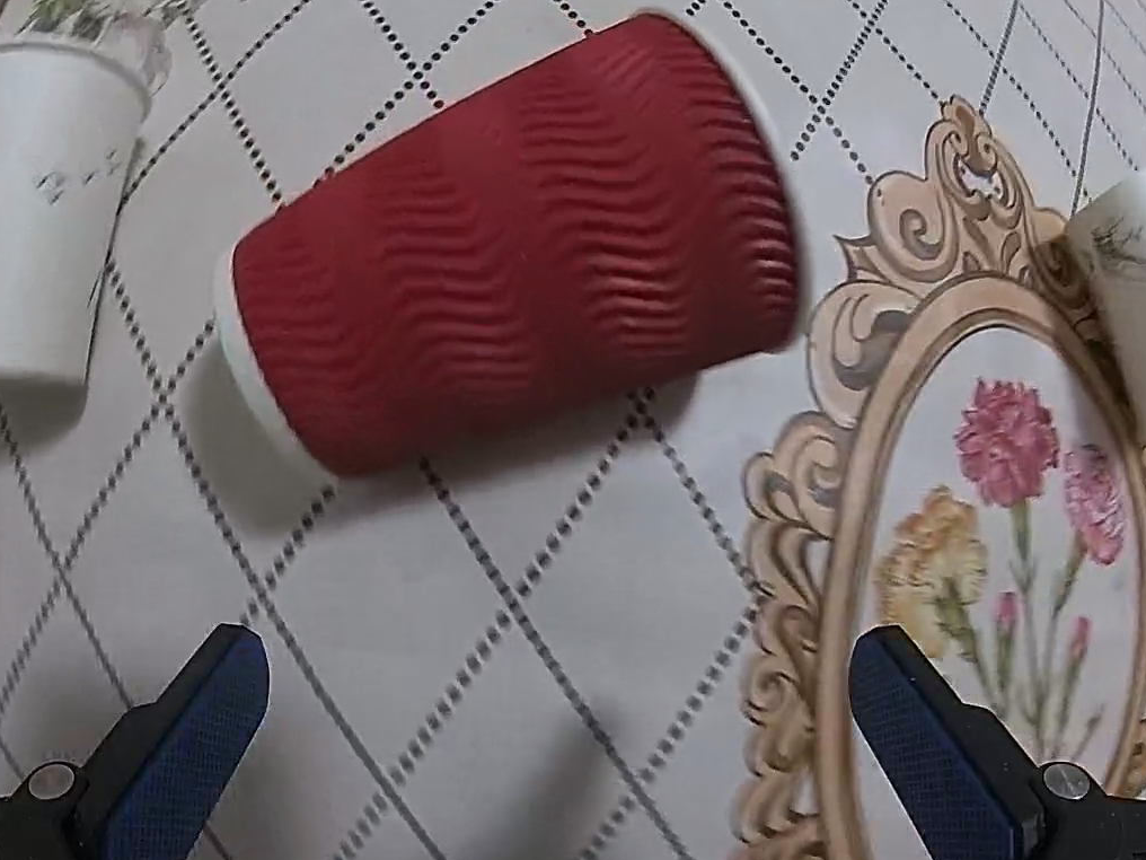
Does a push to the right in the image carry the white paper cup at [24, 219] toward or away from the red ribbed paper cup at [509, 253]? toward
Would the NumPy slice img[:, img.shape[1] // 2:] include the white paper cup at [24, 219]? no
